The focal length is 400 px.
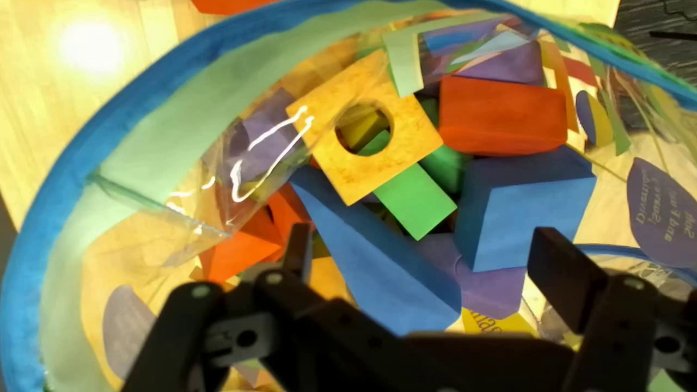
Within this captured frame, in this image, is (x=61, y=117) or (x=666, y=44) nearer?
(x=61, y=117)

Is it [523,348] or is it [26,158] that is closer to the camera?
[523,348]

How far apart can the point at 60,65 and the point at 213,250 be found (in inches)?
8.87

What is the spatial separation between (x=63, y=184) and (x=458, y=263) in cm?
25.1

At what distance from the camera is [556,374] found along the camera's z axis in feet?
0.270

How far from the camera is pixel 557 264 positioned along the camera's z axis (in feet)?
0.460

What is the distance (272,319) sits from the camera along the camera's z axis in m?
0.106

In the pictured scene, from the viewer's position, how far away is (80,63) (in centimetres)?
35.5

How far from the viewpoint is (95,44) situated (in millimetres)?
349

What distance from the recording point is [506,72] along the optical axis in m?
0.262

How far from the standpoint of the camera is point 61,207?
0.138 m

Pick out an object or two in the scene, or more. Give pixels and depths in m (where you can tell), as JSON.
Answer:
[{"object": "long blue block", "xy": [376, 262], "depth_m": 0.275}, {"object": "purple block", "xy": [493, 291], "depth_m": 0.304}, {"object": "green block", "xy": [419, 203], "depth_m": 0.273}, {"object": "red block", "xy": [501, 116], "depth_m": 0.256}, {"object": "thick blue block", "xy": [533, 224]}]

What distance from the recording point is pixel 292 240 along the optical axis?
138mm

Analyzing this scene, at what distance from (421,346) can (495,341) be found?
0.018 m

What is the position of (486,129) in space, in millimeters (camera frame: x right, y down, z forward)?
(87, -42, 253)

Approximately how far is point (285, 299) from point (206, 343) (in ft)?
0.076

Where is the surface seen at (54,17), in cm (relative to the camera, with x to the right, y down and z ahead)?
(-25.0, -15.2, 33.9)

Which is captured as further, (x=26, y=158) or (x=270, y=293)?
(x=26, y=158)
